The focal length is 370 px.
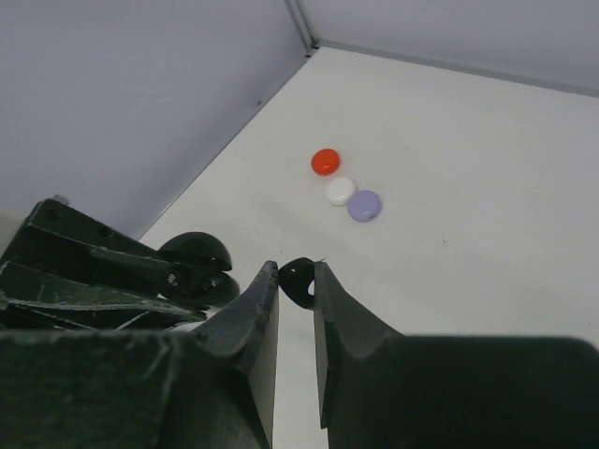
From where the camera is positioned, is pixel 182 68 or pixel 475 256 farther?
pixel 182 68

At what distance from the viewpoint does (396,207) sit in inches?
20.75

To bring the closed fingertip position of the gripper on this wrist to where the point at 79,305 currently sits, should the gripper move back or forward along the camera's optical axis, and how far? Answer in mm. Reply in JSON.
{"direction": "forward", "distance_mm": 67}

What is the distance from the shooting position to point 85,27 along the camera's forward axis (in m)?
0.579

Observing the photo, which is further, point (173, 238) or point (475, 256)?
point (475, 256)

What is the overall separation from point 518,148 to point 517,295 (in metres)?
0.216

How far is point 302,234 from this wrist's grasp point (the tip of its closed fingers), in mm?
417

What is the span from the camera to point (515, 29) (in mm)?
523

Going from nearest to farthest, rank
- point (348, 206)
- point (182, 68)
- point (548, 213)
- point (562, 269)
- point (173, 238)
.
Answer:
point (173, 238)
point (562, 269)
point (548, 213)
point (348, 206)
point (182, 68)

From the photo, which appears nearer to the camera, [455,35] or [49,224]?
[49,224]

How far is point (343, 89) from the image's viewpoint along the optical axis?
70.8 centimetres

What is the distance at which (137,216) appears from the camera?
2.595 feet

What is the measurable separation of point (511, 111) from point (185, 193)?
58.8cm

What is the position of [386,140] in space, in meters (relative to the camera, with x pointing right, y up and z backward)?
(0.140, 0.142, -0.599)

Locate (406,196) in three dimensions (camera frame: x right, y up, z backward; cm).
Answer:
(15.3, 4.4, -52.9)

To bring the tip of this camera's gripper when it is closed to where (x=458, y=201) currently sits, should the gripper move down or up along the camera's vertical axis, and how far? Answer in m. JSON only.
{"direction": "up", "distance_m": 0.052}

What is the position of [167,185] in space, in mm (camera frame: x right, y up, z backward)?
(-297, 92, -806)

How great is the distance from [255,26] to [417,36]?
1.123 ft

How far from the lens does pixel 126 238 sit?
23.9 centimetres

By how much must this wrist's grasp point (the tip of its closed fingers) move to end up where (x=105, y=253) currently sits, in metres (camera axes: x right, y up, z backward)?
(-0.124, 0.000, -0.083)

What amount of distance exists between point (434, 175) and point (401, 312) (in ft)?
0.692

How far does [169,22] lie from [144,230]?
394mm

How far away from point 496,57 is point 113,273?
62.9 centimetres

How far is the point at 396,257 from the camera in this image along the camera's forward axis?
48.7 centimetres

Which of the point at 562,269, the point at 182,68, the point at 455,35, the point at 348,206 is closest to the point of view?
the point at 562,269

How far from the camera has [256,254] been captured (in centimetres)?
58.1

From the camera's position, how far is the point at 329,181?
60.0cm
